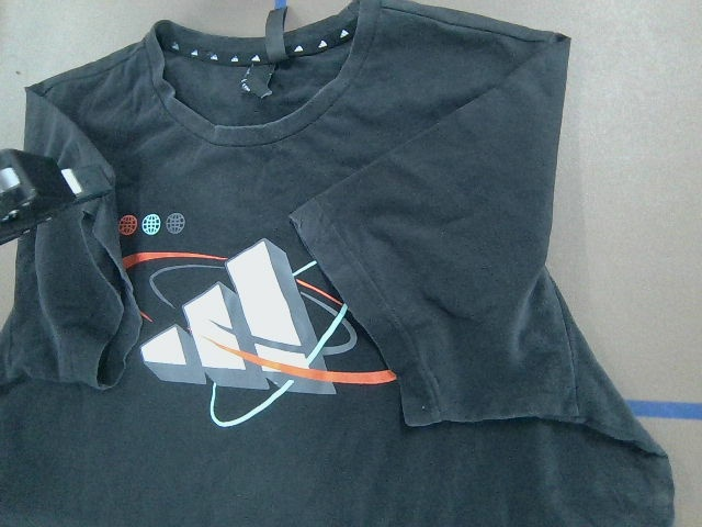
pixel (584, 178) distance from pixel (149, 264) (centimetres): 33.9
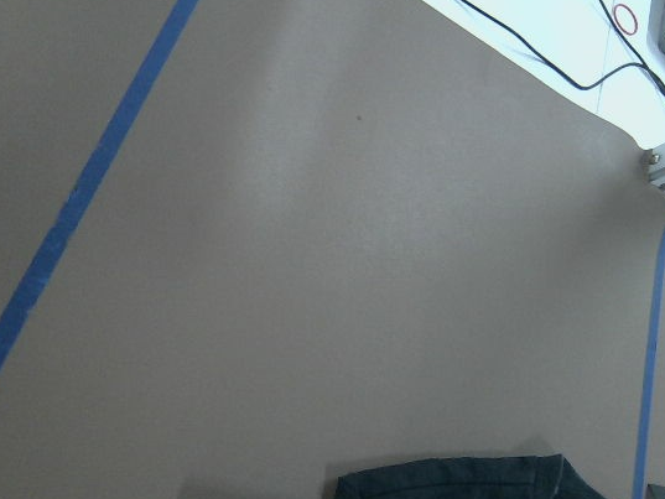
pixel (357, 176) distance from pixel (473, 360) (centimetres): 13.6
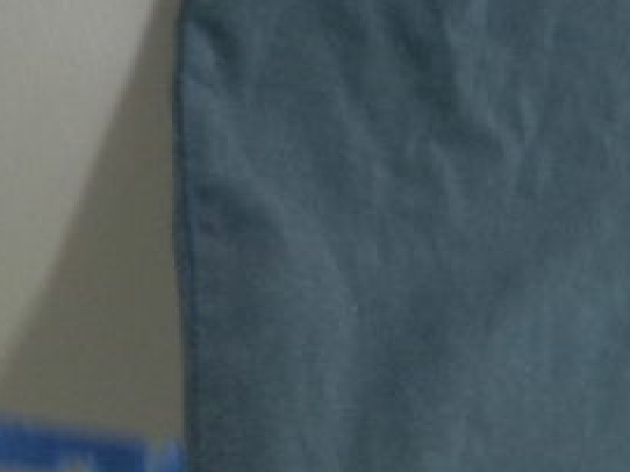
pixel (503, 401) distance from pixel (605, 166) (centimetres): 6.5
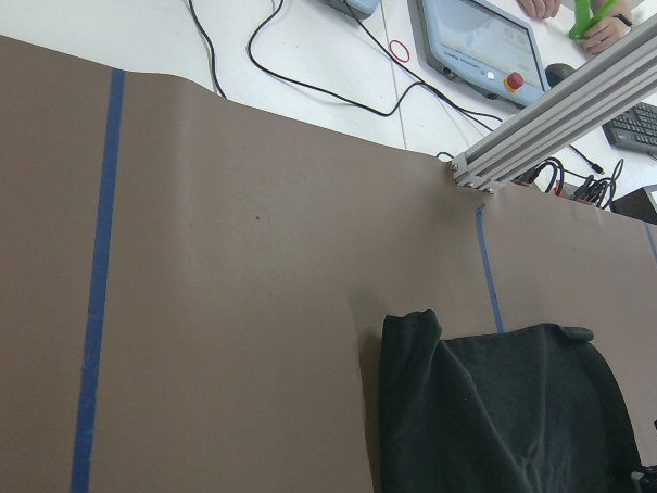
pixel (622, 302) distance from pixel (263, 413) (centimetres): 55.2
